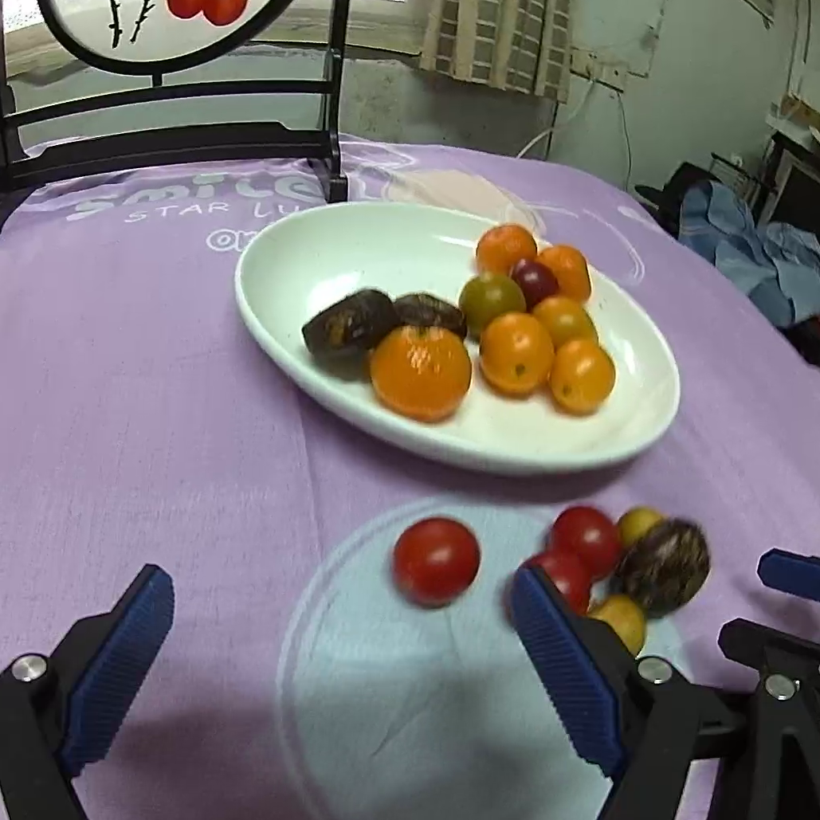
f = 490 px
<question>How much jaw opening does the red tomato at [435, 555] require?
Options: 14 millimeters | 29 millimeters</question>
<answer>29 millimeters</answer>
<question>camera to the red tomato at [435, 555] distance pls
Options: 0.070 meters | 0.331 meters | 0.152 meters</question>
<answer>0.152 meters</answer>
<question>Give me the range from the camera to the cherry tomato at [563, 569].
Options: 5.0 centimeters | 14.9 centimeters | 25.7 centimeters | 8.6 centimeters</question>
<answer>14.9 centimeters</answer>
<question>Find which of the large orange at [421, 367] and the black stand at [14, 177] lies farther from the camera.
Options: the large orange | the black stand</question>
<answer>the black stand</answer>
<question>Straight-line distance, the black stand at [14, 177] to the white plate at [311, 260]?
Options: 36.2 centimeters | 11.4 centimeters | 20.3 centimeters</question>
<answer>36.2 centimeters</answer>
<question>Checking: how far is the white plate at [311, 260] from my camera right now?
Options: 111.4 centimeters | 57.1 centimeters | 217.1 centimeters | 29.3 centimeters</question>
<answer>29.3 centimeters</answer>
